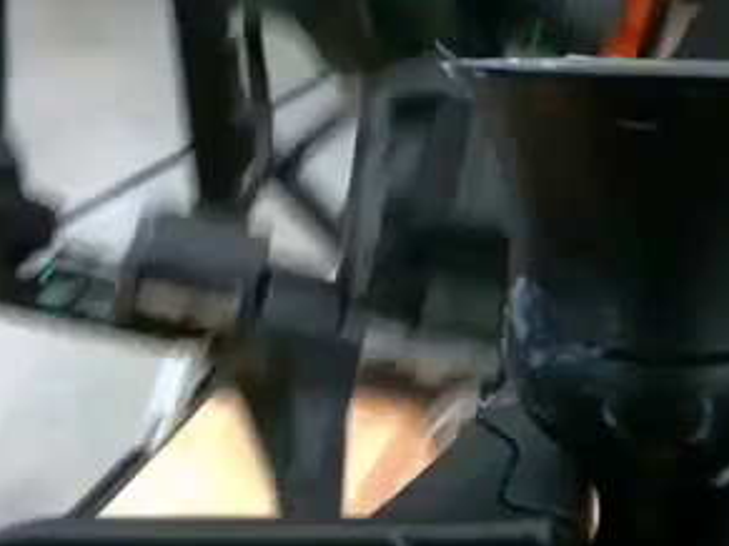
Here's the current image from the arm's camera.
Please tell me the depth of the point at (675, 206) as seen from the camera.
2.4 inches.
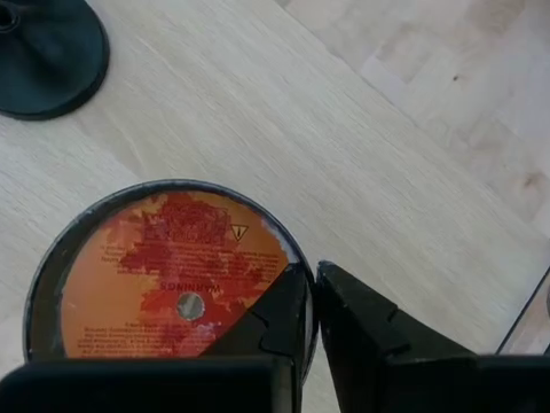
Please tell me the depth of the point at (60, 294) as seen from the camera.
4.0 inches.
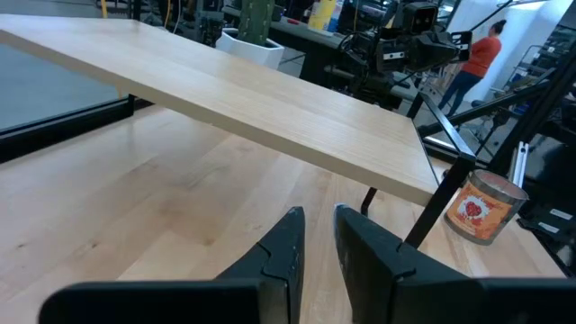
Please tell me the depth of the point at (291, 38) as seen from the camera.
40.6 inches.
